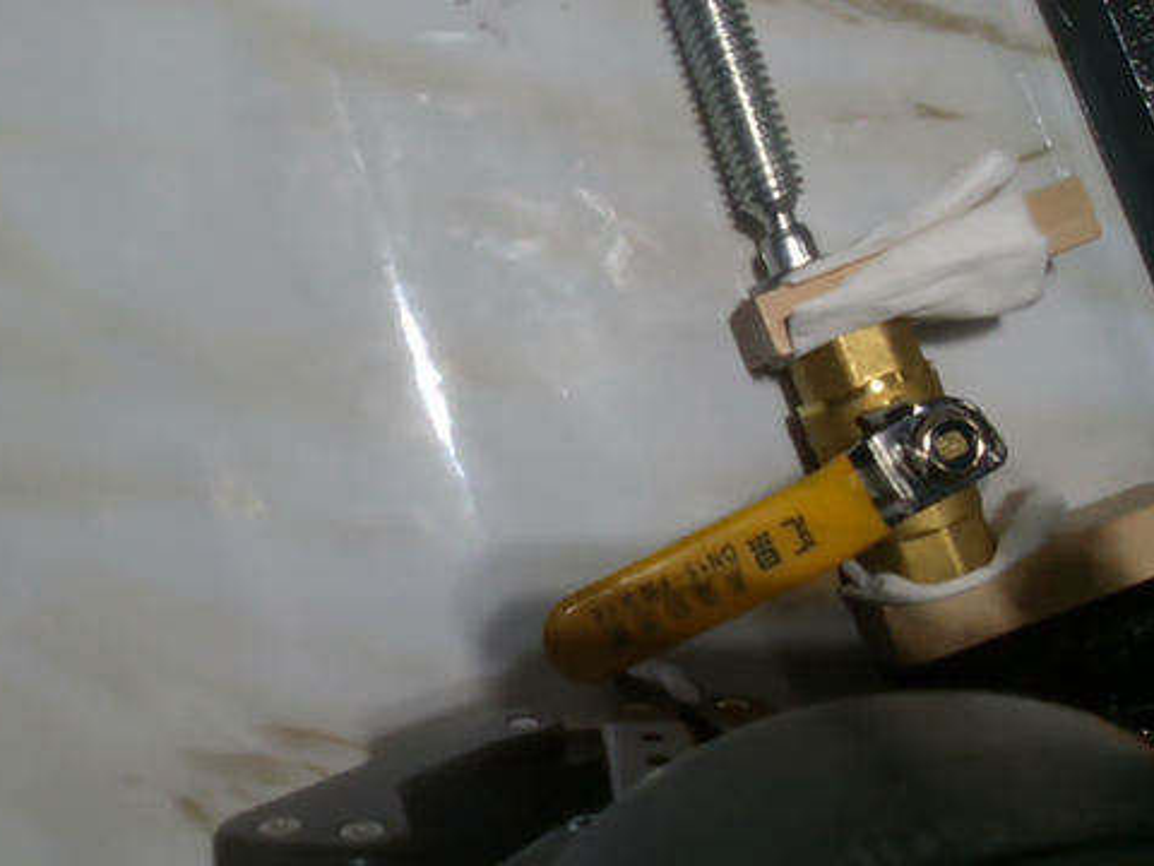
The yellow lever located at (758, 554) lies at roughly 9.1 inches from the camera.
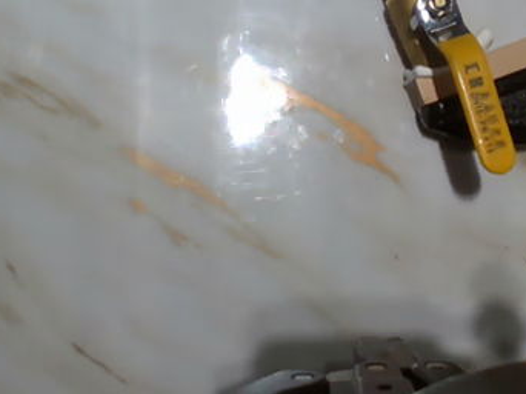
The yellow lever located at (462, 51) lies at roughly 12.8 inches from the camera.
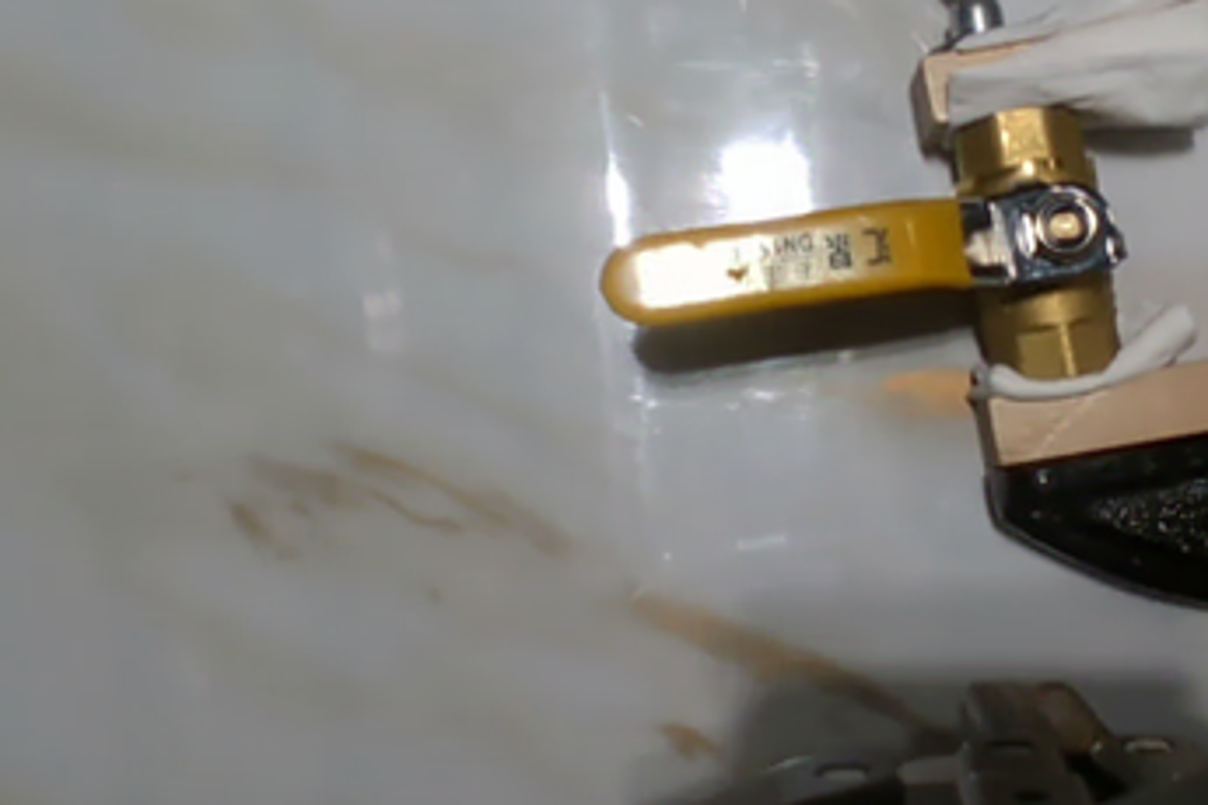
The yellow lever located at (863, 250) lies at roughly 11.2 inches from the camera.
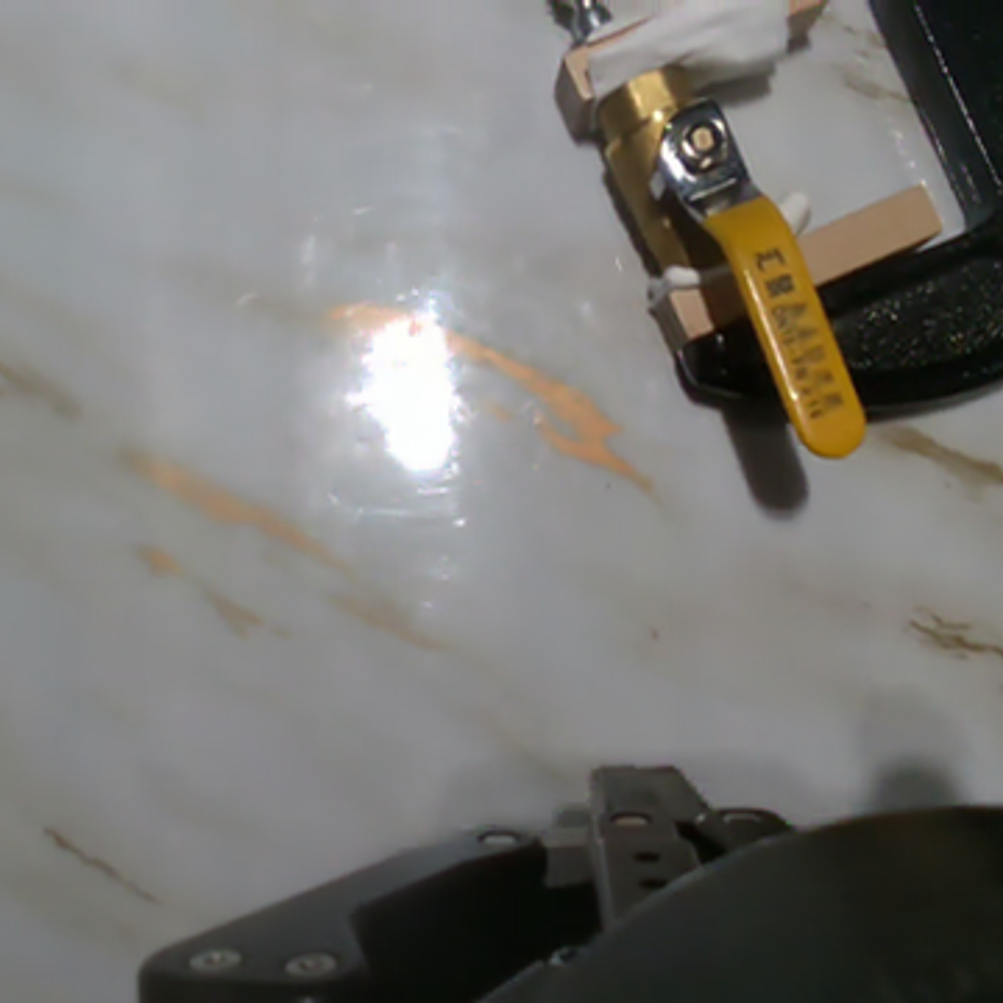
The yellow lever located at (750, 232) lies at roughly 12.2 inches from the camera.
